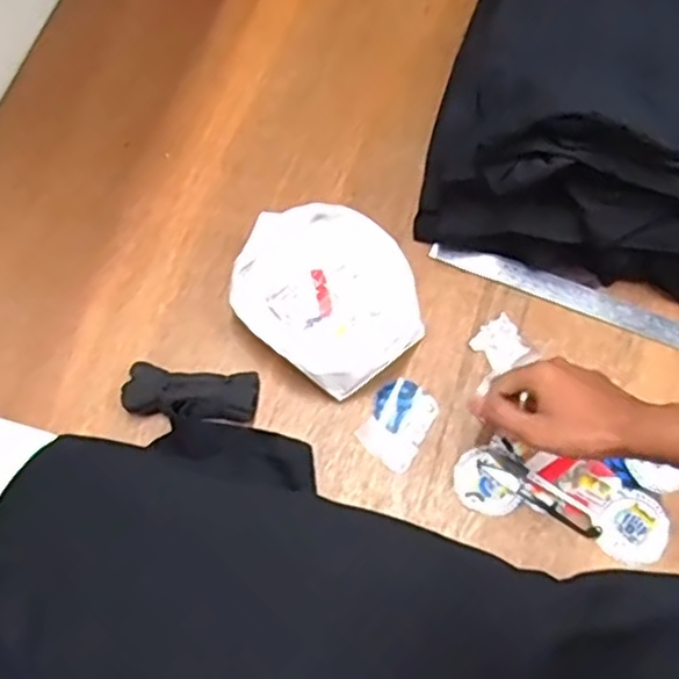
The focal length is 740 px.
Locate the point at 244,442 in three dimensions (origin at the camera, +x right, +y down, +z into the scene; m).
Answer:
(-0.089, 0.097, 0.690)

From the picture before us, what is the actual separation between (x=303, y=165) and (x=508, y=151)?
26.7 cm

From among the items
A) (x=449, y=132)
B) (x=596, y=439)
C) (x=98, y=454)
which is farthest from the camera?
(x=449, y=132)

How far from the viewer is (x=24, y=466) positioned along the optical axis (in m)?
0.612

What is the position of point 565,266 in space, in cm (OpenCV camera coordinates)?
(22.9, -7.4, 74.5)

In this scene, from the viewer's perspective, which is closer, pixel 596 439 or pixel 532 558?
pixel 596 439

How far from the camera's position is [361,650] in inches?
24.76

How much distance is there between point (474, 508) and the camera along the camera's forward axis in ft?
2.219

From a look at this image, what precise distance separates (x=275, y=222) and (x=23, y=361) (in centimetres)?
29.2

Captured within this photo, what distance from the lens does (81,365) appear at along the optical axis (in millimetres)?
748

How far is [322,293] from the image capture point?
2.473 ft

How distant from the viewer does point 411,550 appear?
0.626 metres

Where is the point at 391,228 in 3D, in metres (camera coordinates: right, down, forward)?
(0.056, -0.119, 0.788)

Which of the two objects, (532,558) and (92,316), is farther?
(92,316)

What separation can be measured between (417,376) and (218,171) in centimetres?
32.5

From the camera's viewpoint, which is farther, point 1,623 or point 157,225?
point 157,225

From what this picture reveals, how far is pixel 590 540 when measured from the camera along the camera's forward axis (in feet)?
2.176

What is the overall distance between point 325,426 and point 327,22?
0.507m

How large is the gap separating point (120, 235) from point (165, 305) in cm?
10.1

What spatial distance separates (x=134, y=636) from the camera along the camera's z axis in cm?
59.2

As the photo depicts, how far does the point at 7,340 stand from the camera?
0.759 m

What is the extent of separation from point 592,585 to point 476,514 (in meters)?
0.116

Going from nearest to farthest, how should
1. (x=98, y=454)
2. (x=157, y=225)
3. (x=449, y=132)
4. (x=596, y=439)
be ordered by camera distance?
(x=596, y=439), (x=98, y=454), (x=449, y=132), (x=157, y=225)
